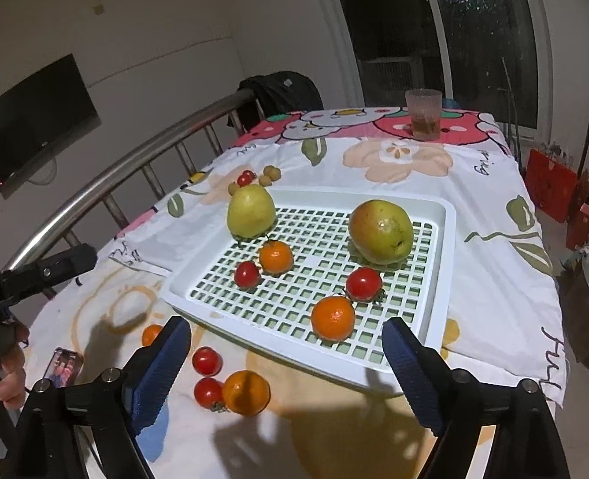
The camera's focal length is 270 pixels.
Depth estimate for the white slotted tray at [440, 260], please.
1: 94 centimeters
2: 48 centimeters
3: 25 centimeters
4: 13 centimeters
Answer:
3
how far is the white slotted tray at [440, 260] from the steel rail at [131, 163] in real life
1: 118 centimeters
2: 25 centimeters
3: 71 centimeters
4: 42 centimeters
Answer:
3
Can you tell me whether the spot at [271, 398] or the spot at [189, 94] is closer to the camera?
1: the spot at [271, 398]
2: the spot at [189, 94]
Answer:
1
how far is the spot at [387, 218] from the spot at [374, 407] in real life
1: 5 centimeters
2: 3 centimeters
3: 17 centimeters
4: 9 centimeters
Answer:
3
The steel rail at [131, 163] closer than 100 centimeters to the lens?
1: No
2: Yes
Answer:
2
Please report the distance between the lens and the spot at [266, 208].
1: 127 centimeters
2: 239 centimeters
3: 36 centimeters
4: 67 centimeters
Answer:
3
